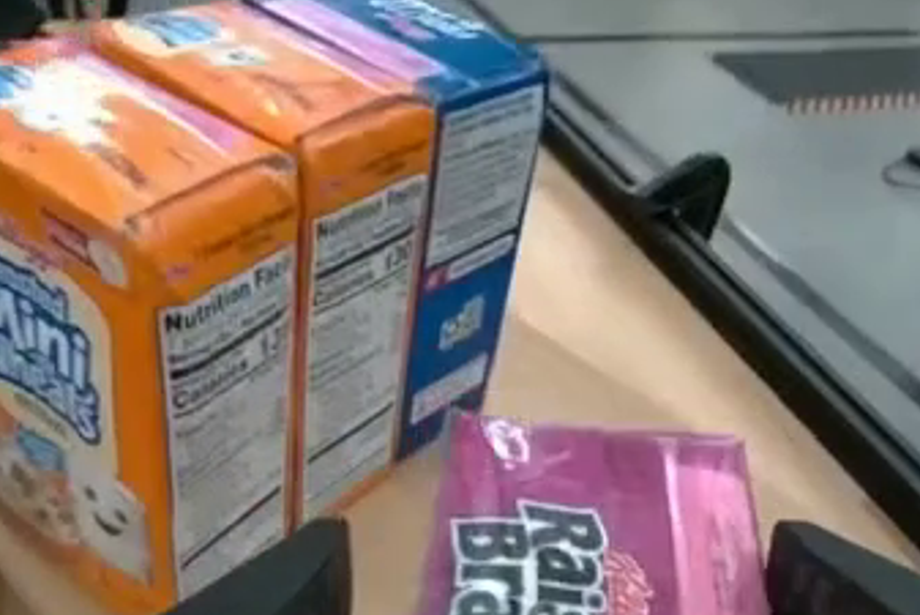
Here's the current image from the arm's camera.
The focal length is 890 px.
Could you tell me the side and height adjustment to line the gripper up with the orange box @ [99, 200]?
Answer:
left 7.5 cm, up 3.6 cm
Move the jaws to point at the blue box @ [432, 47]: how far each way?
Answer:
left 2.2 cm, up 6.2 cm
what's the forward distance to the blue box @ [432, 47] from the fingertips along the tool axis
Answer:
13.9 cm
Approach-axis distance from fingertips to the orange box @ [99, 200], please.
Answer:
5.8 cm
